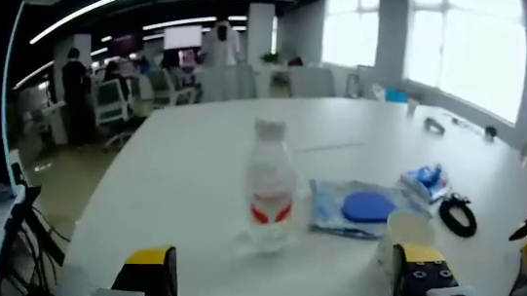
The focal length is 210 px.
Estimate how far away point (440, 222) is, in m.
0.295
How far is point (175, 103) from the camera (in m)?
2.215
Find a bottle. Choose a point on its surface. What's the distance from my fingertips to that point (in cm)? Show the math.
Where the fingertips would meet: at (275, 240), depth ~ 12.4 cm
Bottle: at (271, 174), depth ~ 19.8 cm
Forward = object depth - fingertip depth = 19.8 - 12.4 = 7.4 cm
Right of the fingertips ~ -0.5 cm
Down from the fingertips ~ -3.7 cm
Total distance = sqrt(forward**2 + right**2 + down**2) = sqrt(7.4**2 + (-0.5)**2 + (-3.7)**2) = 8.3 cm
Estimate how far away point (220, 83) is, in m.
1.435
